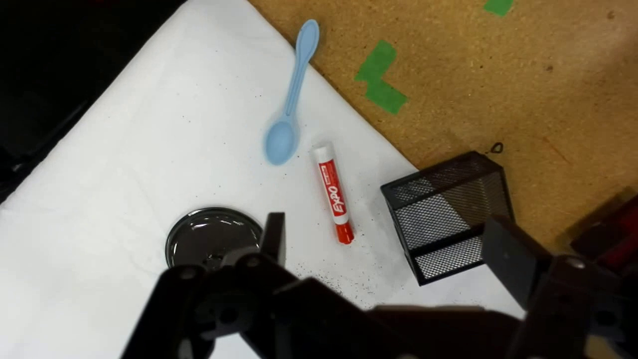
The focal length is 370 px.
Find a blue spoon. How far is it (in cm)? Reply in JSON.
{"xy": [280, 142], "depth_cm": 38.5}
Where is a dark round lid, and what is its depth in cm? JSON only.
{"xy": [211, 234], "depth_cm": 41.8}
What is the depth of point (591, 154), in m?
0.406
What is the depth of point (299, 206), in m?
0.419
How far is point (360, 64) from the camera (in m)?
0.369
